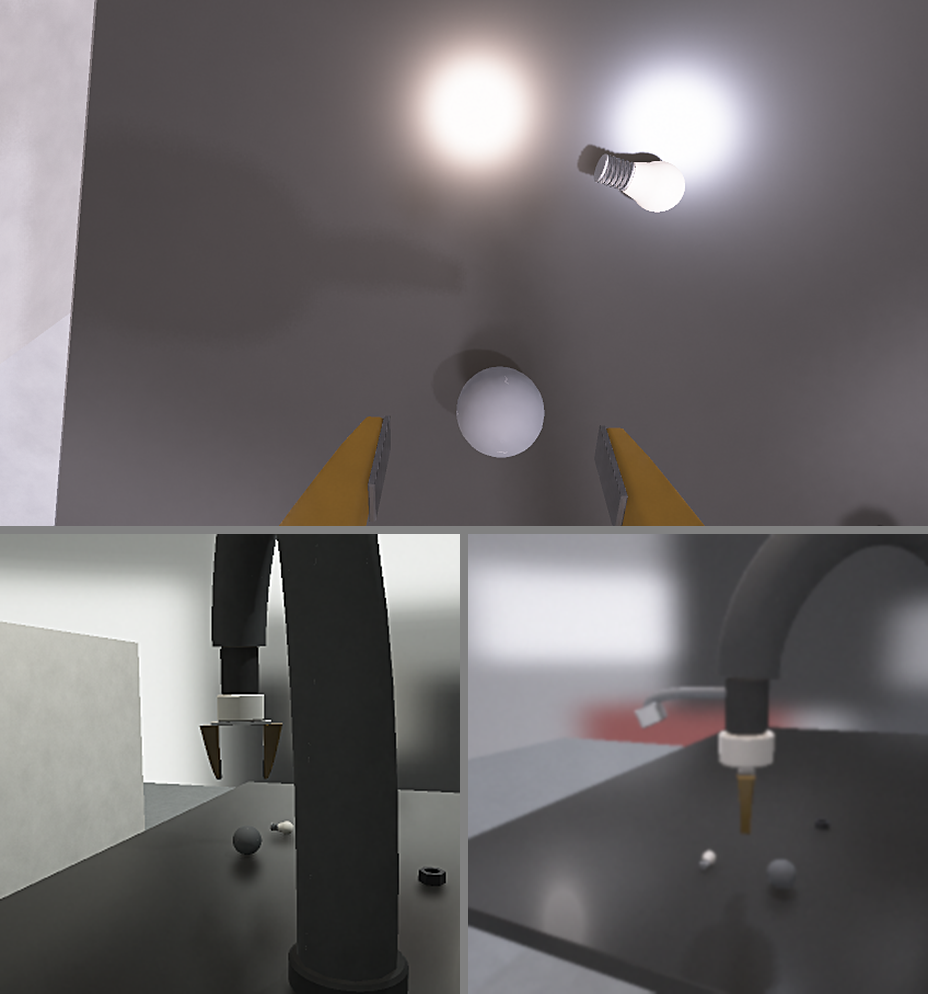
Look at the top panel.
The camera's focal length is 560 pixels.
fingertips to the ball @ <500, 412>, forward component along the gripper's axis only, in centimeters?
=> ~6.2 centimeters.
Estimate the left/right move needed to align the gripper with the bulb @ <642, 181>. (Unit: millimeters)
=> 58 millimeters to the right.
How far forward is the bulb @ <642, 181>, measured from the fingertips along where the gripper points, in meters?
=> ~0.080 meters.
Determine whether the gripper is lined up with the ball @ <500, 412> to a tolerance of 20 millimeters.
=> Nope.
